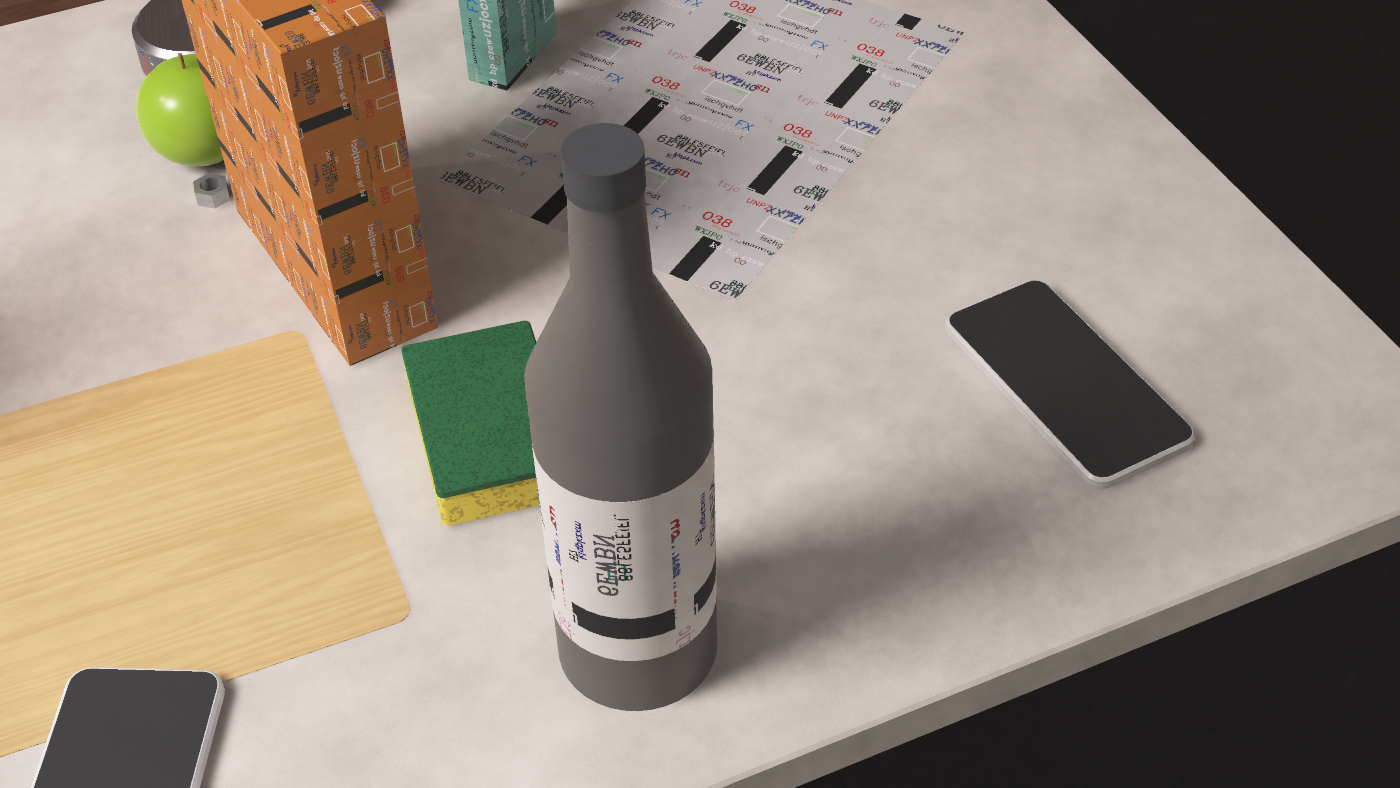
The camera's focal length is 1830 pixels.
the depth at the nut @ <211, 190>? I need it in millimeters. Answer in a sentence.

The camera depth at the nut @ <211, 190> is 1096 millimeters.

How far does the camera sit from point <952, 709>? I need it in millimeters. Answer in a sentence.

The image puts point <952, 709> at a depth of 864 millimeters.

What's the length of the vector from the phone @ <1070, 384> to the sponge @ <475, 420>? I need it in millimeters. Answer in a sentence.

distance from the phone @ <1070, 384> to the sponge @ <475, 420> is roughly 315 millimeters

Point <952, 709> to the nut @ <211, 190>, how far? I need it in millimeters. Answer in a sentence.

In the real scene, point <952, 709> and the nut @ <211, 190> are separated by 544 millimeters, point to point.

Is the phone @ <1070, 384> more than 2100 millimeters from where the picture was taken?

No.

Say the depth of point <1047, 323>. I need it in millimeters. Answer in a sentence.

The distance from the camera to point <1047, 323> is 1008 millimeters.

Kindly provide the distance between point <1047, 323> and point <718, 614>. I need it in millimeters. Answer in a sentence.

The direct distance between point <1047, 323> and point <718, 614> works out to 263 millimeters.

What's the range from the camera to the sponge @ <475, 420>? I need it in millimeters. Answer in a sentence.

The camera sees the sponge @ <475, 420> at a depth of 938 millimeters.

